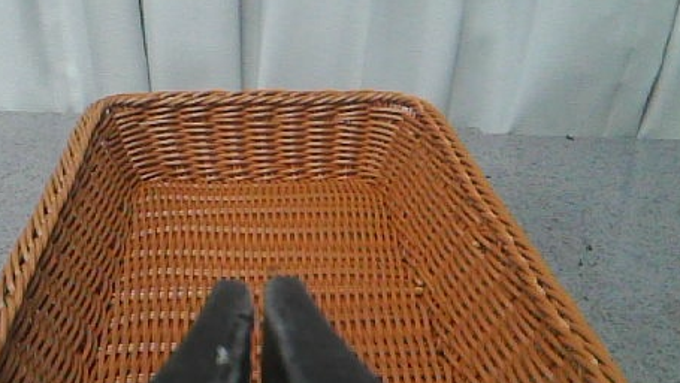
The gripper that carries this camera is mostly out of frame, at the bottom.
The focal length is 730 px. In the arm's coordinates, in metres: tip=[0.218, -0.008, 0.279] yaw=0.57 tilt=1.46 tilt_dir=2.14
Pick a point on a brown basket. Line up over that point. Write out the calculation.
Brown basket: at (351, 193)
Going straight down, the gripper lands: below the image
Offset right in the image ≈ 0.081 m
Offset up in the image ≈ 0.347 m
Image right, in the arm's axes = (cos(yaw), sin(yaw)) = (cos(0.57), sin(0.57)) = (0.842, 0.540)
Image up, in the arm's axes = (-sin(yaw), cos(yaw)) = (-0.540, 0.842)
Move = offset right · image right + offset up · image up = 0.081 · (0.842, 0.540) + 0.347 · (-0.540, 0.842) = (-0.119, 0.336) m
Goal = tip + move = (0.218, -0.008) + (-0.119, 0.336) = (0.099, 0.328) m
Distance to move = √((-0.119)² + 0.336²) = 0.356 m
Lined up already (within 0.02 m)? 0.356 ≥ 0.02, so no
